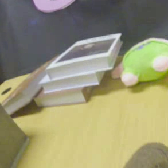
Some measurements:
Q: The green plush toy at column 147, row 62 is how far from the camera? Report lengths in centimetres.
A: Approx. 43 cm.
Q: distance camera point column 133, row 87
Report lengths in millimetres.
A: Approx. 472 mm.
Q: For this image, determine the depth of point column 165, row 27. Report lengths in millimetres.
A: Approx. 739 mm.
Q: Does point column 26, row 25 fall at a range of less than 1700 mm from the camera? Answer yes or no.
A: Yes.
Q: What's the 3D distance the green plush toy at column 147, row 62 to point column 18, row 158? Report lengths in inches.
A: Approx. 15 in.
